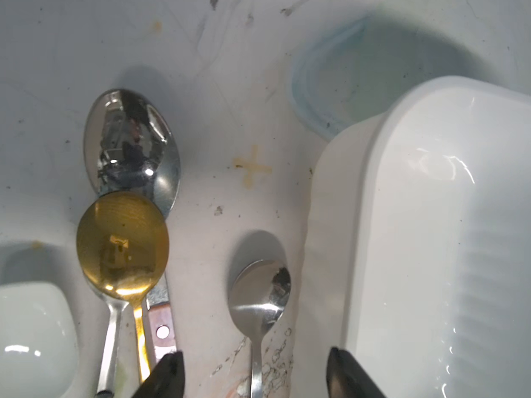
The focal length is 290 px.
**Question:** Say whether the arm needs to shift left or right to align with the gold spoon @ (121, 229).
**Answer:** left

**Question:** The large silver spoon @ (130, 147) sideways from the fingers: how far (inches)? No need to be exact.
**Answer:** left: 2 inches

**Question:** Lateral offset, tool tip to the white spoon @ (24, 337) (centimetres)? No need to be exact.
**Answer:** left: 10 centimetres

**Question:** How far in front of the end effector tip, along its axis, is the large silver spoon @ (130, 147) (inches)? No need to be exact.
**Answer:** 2 inches

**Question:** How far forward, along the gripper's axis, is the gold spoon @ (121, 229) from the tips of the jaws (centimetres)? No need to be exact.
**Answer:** 5 centimetres

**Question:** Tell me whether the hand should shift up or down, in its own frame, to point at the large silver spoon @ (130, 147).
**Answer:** up

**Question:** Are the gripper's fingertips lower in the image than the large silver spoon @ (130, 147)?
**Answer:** yes

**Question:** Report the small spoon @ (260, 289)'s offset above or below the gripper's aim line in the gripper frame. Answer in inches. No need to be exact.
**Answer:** down: 1 inch

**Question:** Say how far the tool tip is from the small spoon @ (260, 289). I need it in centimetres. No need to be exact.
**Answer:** 5 centimetres

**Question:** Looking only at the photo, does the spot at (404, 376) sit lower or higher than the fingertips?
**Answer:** lower

